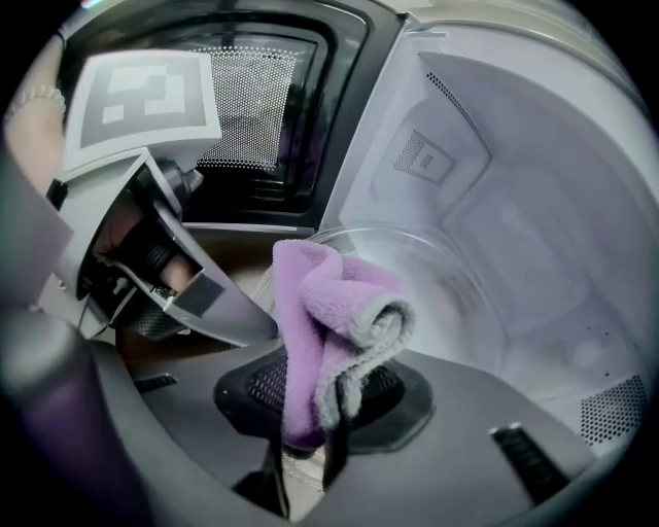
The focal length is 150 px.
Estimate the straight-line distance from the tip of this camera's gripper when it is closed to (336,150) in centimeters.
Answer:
15.6

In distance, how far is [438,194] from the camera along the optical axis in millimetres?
244

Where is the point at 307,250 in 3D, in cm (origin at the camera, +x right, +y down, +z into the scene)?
(-1.6, -0.8, 10.7)

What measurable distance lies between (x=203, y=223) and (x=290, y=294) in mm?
160

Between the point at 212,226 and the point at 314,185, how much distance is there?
13.6cm

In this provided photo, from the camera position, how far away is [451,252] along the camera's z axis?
0.241 m

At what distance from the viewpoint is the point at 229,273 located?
0.507ft

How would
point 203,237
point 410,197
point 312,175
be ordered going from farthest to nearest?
point 410,197, point 203,237, point 312,175

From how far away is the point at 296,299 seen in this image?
87mm

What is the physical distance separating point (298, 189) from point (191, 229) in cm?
14.7

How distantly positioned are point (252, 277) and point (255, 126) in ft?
0.488

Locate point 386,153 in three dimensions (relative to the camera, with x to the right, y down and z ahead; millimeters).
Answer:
(67, -127, 157)

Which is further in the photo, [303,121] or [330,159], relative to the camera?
[330,159]

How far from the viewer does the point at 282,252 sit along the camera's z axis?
0.106 metres

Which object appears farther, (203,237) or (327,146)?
(203,237)

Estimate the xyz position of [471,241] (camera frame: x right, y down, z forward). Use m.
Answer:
(0.280, -0.040, 0.247)

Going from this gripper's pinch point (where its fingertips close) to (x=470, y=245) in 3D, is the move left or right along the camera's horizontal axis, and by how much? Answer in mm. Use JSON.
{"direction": "right", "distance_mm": 286}

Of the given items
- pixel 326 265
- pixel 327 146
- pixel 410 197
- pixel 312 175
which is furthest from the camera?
pixel 410 197

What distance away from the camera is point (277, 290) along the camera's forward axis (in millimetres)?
94

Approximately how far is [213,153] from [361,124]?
0.450 feet

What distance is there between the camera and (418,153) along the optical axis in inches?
6.60

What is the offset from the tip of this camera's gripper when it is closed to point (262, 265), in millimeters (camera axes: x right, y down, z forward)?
(-72, -49, 66)

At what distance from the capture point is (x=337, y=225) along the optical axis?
0.623 ft

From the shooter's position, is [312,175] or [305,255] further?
[312,175]

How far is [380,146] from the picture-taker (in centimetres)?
12.1

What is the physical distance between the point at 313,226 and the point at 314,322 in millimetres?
145

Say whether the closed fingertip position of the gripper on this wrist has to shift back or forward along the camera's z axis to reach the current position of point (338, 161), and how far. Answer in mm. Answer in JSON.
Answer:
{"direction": "forward", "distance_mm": 28}
